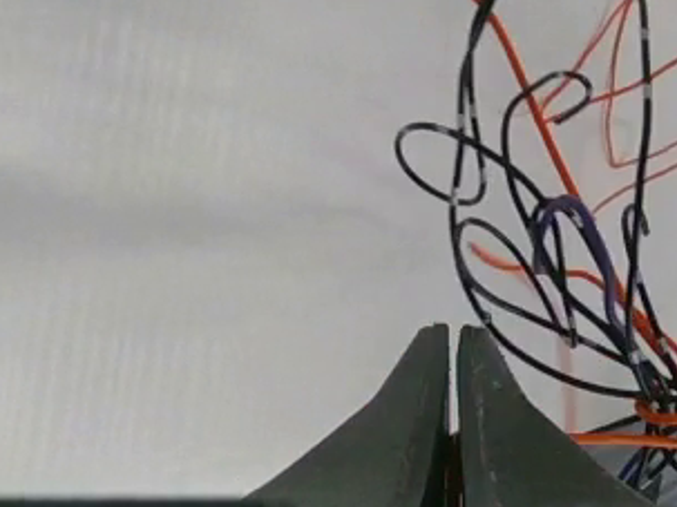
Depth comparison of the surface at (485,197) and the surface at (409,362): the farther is the surface at (485,197).
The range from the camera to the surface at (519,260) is 0.378 m.
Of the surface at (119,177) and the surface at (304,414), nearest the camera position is the surface at (119,177).
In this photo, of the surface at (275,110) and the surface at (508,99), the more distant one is the surface at (508,99).
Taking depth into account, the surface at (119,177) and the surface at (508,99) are 0.175 m apart.
